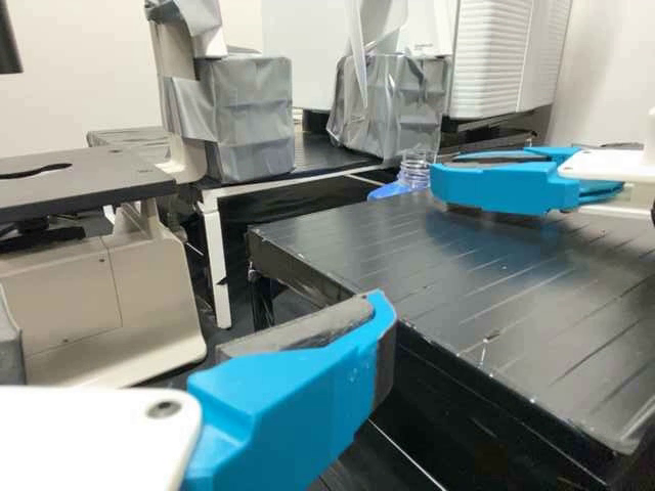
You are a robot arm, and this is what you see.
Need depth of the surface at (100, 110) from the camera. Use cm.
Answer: 86.0
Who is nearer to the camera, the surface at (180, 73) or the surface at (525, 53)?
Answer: surface at (180, 73)
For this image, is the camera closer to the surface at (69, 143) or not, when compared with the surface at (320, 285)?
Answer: no
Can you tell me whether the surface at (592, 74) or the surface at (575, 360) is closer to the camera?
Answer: surface at (575, 360)
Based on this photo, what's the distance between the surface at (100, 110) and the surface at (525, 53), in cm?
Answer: 74.0
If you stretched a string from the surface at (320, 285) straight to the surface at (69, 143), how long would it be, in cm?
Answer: 79.9
